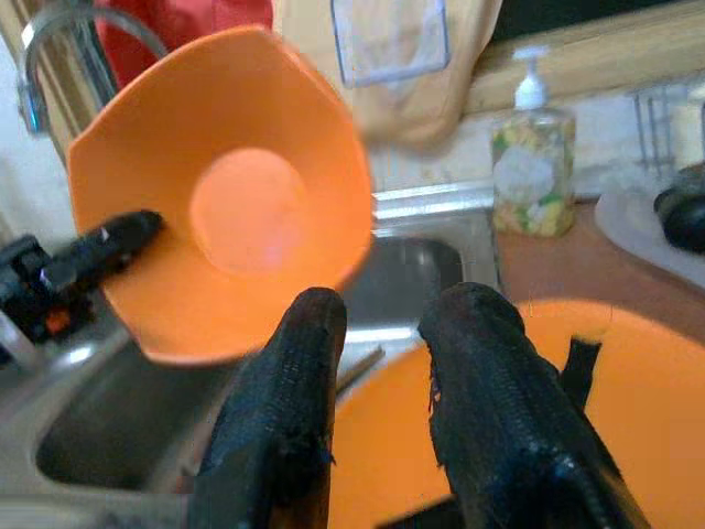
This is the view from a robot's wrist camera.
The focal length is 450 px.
(1) camera to the surface at (271, 105) distance pls
Solution: 0.270 m
(2) Where in the image can you see the tap?
Solution: (34, 101)
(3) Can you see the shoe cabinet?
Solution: no
(4) Does the photo show a soap bottle?
Solution: yes
